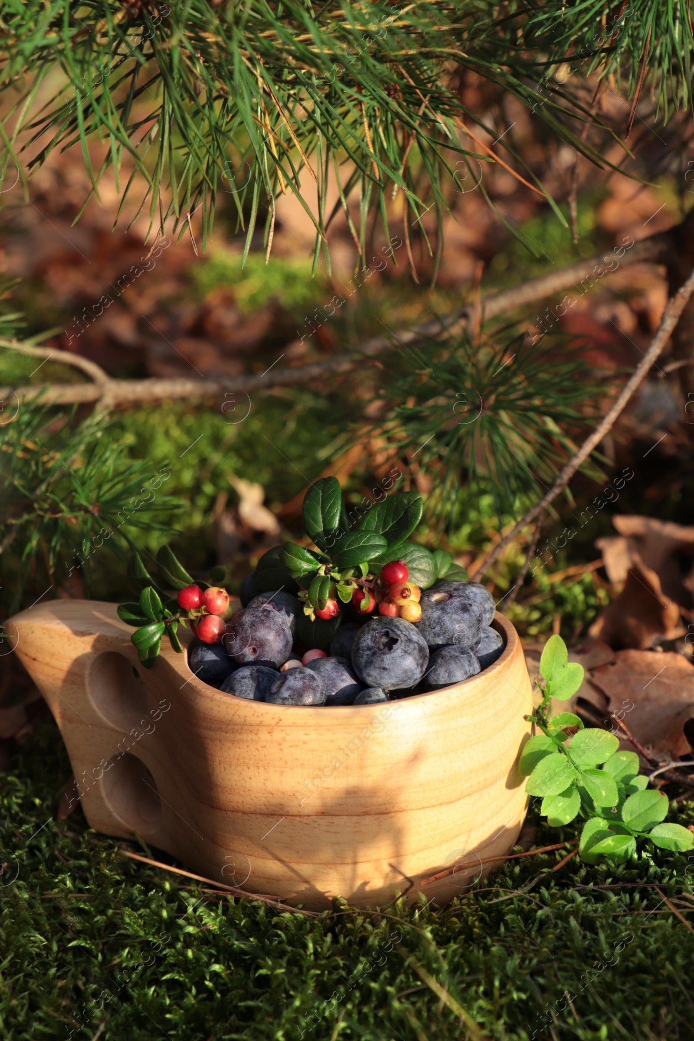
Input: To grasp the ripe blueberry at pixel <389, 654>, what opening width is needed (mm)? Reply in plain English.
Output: The width across the ripe blueberry at pixel <389, 654> works out to 17 mm.
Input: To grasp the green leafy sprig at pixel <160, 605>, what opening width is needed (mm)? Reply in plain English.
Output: The width across the green leafy sprig at pixel <160, 605> works out to 20 mm.
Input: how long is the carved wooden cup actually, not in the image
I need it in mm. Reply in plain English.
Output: The longest side of the carved wooden cup is approximately 113 mm.
